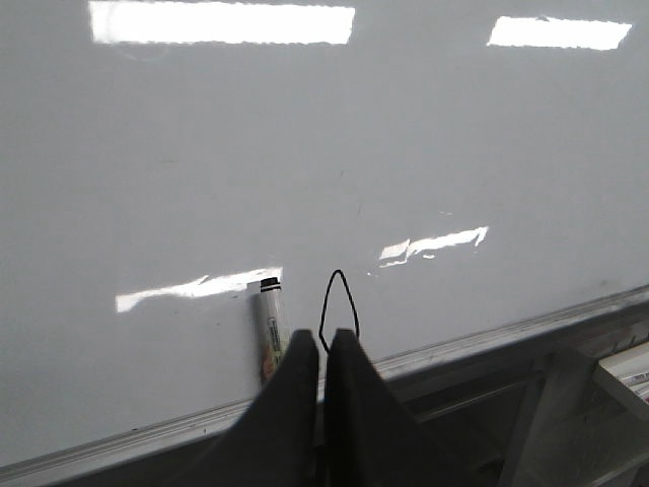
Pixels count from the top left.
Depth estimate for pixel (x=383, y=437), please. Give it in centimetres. Its depth is about 7.2cm.
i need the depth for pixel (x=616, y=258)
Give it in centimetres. It's 56.1cm away.
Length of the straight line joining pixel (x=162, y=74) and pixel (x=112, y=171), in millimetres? Close to 83mm.
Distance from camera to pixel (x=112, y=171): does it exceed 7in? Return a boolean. true
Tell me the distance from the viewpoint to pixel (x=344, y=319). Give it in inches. The camera is 16.1in from pixel (x=344, y=319).
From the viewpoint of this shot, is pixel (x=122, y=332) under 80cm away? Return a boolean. true
